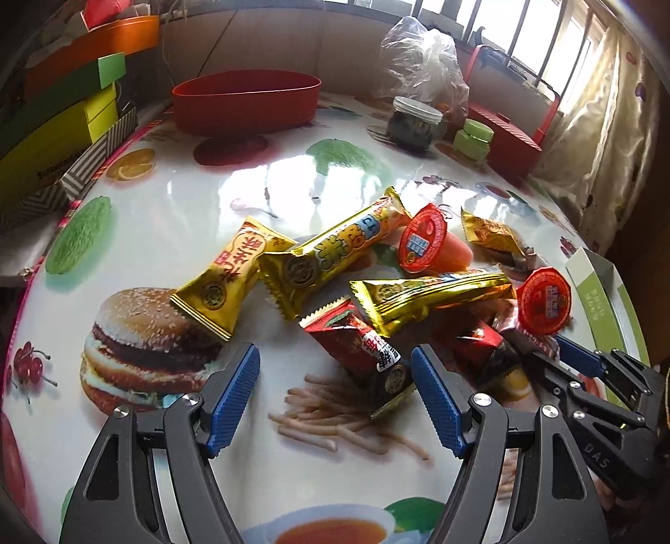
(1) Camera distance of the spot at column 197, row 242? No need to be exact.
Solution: Roughly 155mm.
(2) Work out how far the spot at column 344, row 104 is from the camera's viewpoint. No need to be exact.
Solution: Roughly 386mm.
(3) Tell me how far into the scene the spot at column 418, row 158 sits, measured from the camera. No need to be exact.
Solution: Roughly 288mm.
